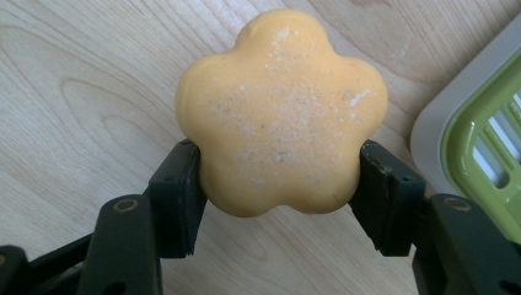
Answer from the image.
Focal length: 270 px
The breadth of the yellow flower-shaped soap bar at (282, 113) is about 6.1 centimetres.
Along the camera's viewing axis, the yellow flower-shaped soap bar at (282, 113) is 7.2 centimetres out.
